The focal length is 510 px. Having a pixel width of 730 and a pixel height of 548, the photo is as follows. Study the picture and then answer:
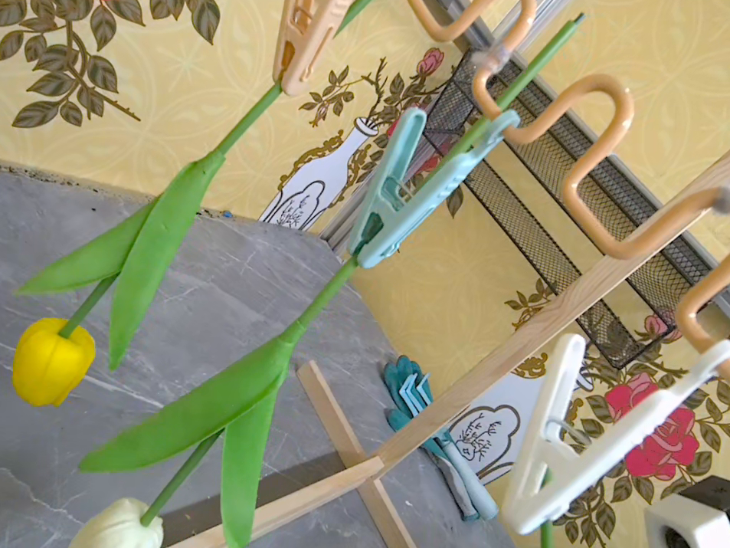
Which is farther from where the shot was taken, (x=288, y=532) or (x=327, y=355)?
(x=327, y=355)

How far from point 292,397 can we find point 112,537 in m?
0.331

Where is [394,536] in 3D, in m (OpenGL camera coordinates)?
(0.030, -0.253, -0.512)

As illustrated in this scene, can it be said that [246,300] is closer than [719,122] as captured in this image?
Yes

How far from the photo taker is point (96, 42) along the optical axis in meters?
0.496

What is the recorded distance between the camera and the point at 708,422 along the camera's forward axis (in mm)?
651

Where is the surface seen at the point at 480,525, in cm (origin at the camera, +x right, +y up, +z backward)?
(15.4, -31.4, -66.5)

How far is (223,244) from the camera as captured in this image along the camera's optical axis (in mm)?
669

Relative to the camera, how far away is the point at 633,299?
70.1 centimetres

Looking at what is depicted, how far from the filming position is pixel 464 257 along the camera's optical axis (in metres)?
0.843

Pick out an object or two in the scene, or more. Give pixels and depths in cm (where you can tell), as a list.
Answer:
- white tulip (111, 541): 23.7 cm
- yellow tulip (54, 361)
- white clothespin (541, 454)

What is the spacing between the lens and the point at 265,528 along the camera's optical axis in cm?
39.2

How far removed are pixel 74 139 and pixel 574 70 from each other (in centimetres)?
67.3

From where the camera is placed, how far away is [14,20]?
0.446 meters

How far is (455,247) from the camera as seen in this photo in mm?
855

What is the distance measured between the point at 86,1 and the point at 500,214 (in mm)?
587

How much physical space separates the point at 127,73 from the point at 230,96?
0.122 meters

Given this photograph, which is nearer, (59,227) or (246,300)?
(59,227)
